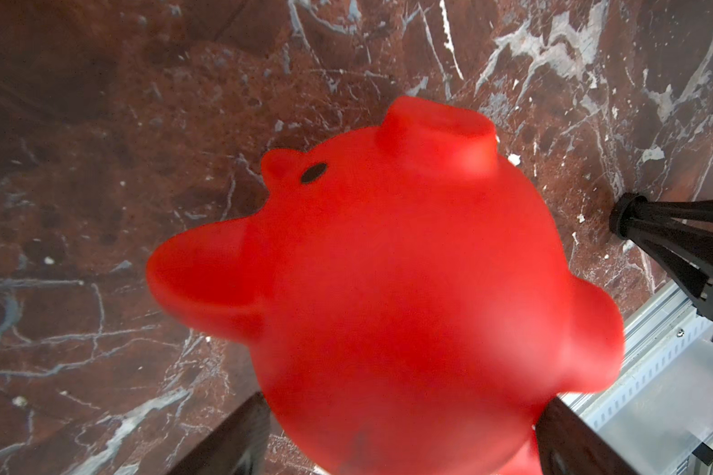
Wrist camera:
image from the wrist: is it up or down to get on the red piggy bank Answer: For the fingers to point right at the red piggy bank, the wrist-cam view says move up.
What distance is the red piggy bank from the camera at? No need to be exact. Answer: The photo places the red piggy bank at a depth of 7 cm.
